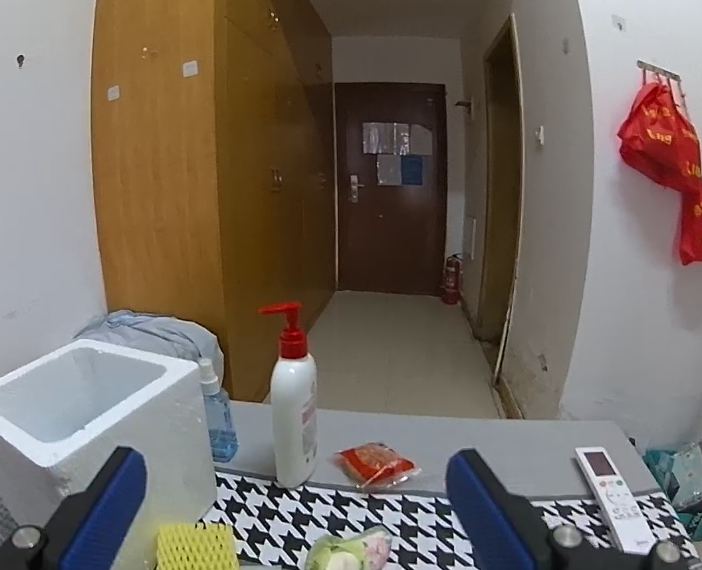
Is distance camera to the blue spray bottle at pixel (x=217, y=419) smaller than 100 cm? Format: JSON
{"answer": true}
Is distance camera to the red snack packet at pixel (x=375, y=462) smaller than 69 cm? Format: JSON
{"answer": true}
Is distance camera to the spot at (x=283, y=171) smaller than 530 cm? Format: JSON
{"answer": true}
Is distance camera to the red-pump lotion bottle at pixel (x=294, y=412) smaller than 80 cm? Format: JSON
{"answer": true}
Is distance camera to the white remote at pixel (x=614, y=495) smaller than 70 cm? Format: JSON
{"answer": true}
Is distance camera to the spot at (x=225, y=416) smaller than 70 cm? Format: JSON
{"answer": true}
